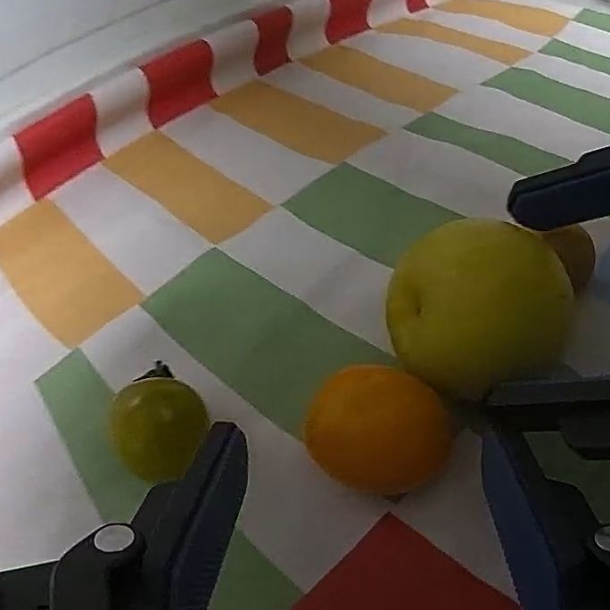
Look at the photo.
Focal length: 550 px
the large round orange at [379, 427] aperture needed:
34 mm
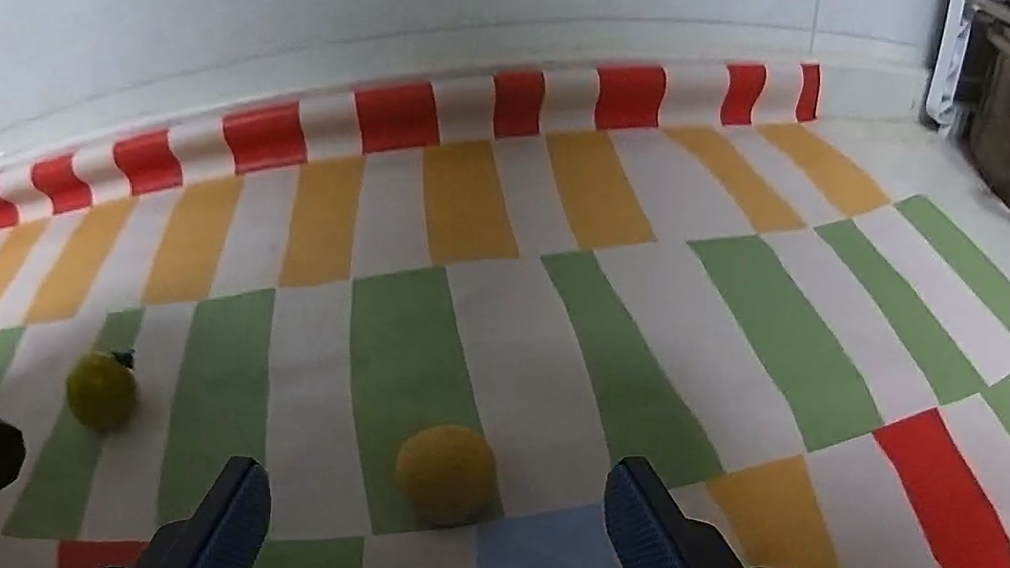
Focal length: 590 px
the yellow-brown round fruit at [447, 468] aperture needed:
27 mm
